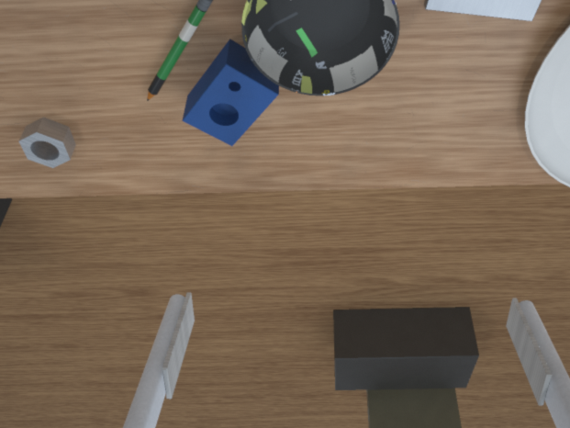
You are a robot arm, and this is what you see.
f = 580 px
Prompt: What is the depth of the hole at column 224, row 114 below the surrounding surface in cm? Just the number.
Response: 1.3

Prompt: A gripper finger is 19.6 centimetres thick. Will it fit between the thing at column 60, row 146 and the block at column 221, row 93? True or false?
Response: False

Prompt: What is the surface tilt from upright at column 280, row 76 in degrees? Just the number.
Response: 8

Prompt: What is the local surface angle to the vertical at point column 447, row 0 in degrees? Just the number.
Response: 90

